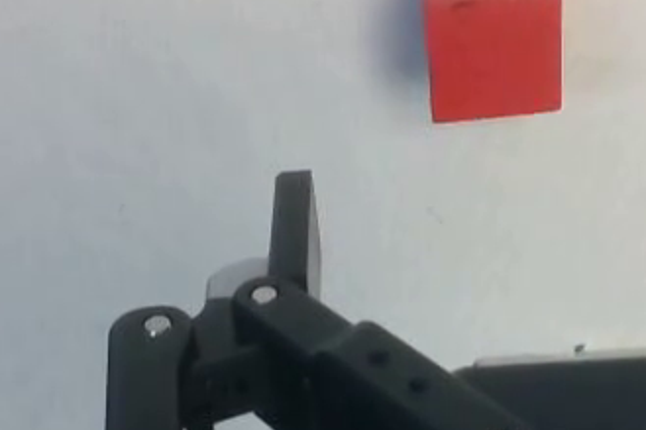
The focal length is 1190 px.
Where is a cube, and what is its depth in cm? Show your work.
Pixel: (489, 28)
Edge pixels: (425, 35), (560, 23)
Size in the image = sqrt((560 - 425)^2 + (35 - 23)^2) = 136 px
Physical size: about 4.8 cm
Depth = focal length * physical size / size in the image = 1190 * 4.8 / 136 = 42.0 cm
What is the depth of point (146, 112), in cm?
51.3
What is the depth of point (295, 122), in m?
0.515
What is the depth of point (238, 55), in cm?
49.6
